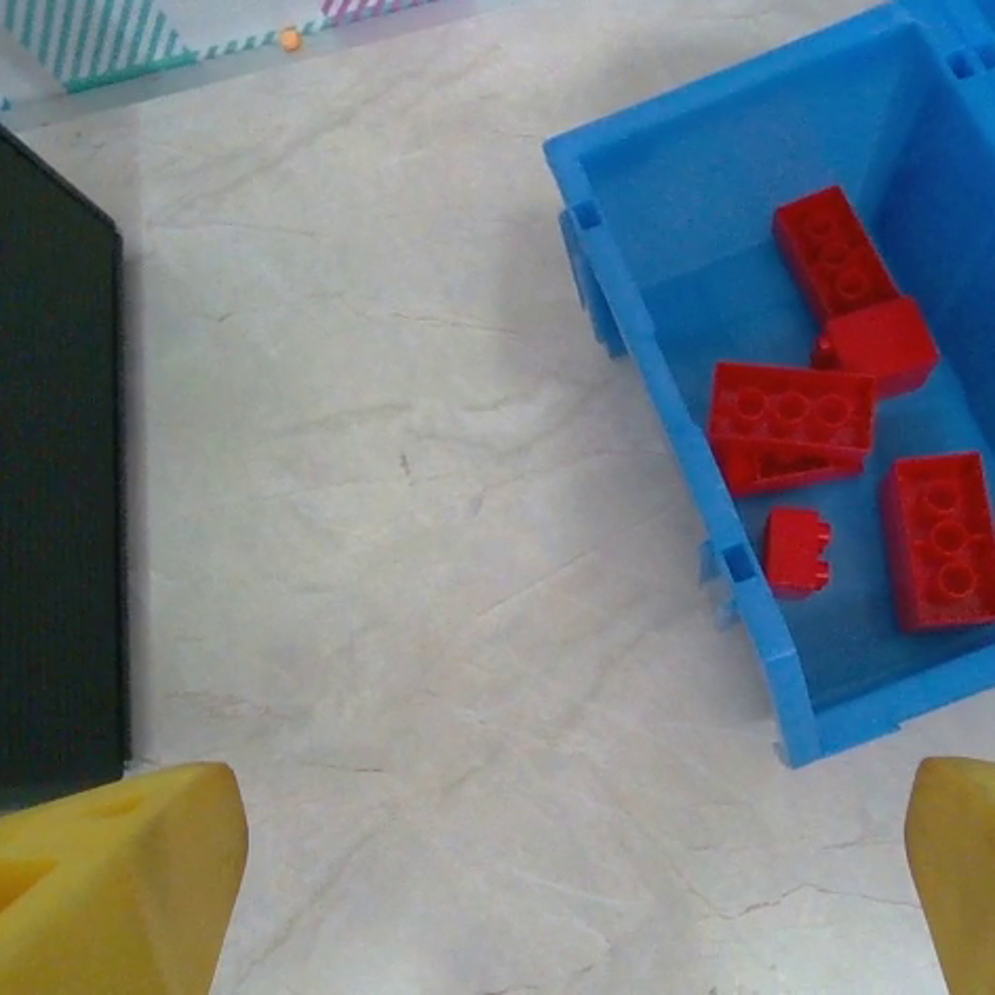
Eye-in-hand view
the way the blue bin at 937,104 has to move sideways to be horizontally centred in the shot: left.
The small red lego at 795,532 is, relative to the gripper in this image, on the right.
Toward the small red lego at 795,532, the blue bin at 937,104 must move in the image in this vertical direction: down.
